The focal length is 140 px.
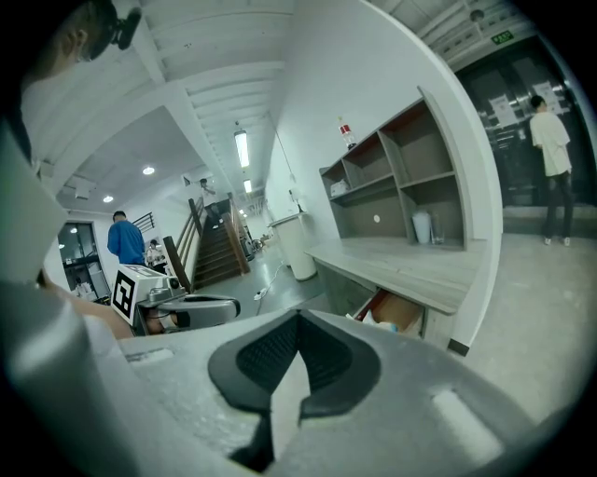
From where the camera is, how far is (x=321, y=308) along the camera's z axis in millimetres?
1254

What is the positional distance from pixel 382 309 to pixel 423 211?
19.60 inches

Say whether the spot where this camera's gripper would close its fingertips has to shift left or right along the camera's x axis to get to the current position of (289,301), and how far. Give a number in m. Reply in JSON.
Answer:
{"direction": "left", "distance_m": 0.084}

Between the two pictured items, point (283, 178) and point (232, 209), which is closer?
point (283, 178)

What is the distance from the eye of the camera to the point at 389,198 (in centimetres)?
72.8

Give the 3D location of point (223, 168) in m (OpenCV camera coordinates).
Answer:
(-1.915, -1.805, 3.094)

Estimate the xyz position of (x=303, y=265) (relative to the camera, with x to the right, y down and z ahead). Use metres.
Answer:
(0.053, 0.300, 1.612)

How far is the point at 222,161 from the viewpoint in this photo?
2819 mm

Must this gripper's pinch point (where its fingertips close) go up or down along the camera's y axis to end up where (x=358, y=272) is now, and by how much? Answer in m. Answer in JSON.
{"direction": "down", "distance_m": 0.079}

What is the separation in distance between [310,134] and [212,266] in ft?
10.59

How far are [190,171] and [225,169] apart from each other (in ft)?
3.89

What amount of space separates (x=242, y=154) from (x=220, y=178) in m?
1.36

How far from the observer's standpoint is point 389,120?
16.68 inches

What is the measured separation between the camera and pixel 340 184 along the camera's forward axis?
0.99 m

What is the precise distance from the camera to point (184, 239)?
9.841ft

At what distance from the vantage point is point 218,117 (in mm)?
1619

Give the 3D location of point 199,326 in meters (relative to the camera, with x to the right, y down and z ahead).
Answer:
(-0.125, 0.109, 0.137)

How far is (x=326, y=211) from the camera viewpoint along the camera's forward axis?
1468mm

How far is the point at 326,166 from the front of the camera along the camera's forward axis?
116.1cm

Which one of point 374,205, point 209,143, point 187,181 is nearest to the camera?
point 374,205

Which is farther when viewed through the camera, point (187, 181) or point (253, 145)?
point (187, 181)

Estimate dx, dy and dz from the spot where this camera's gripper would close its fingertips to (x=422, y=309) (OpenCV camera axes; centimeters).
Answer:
(37.2, 15.7, 20.6)

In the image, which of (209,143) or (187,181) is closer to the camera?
(209,143)

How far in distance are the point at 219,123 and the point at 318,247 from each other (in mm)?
2531

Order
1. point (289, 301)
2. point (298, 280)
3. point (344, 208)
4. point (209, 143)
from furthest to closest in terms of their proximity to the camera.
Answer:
point (209, 143) > point (298, 280) > point (289, 301) > point (344, 208)

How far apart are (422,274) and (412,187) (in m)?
0.45

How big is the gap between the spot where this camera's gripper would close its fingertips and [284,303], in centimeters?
129.8
